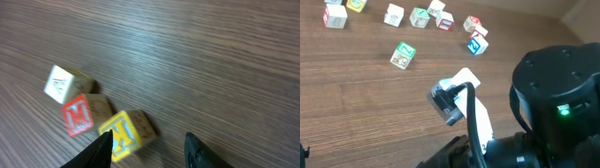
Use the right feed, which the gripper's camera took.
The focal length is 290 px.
Should the hand be moved left or right to match up with the green-faced cube at <403, 56>? -> Left
How far ahead along the tool axis is the green-faced cube at <403, 56> from the TCP? -> About 361 mm
